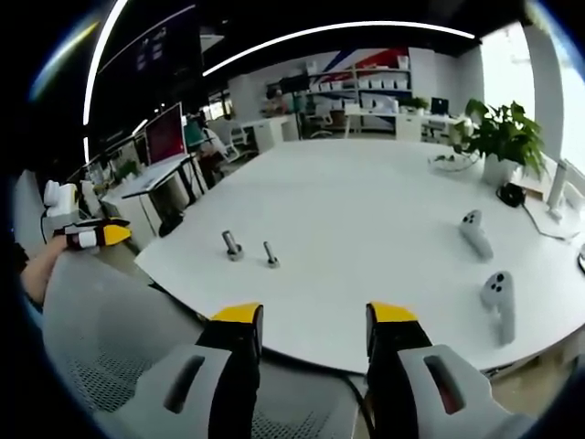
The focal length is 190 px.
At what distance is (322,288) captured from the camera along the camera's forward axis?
0.306m

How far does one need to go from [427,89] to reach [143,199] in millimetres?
6161

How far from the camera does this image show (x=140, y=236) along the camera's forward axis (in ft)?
4.554

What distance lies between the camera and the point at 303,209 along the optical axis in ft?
1.684

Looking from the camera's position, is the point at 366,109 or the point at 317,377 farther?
the point at 366,109

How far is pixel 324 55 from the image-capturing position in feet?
13.445

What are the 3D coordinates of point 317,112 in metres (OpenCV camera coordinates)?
(0.308, -2.837, 4.594)

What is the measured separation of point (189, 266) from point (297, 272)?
0.269 m

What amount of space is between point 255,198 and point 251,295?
14.82 inches

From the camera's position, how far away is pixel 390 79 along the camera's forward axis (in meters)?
3.764

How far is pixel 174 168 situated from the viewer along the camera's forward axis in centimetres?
60.1

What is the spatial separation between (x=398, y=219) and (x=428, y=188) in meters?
0.212

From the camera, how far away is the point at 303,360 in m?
0.208

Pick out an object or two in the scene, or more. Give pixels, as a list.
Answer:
- potted plant (501,137)
- mesh chair (119,347)

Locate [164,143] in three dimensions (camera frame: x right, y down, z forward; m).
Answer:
(-0.652, -0.350, 0.658)

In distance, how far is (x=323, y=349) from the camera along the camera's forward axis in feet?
0.717

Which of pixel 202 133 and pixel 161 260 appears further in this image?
pixel 202 133

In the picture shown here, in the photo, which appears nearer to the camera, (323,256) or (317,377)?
(317,377)
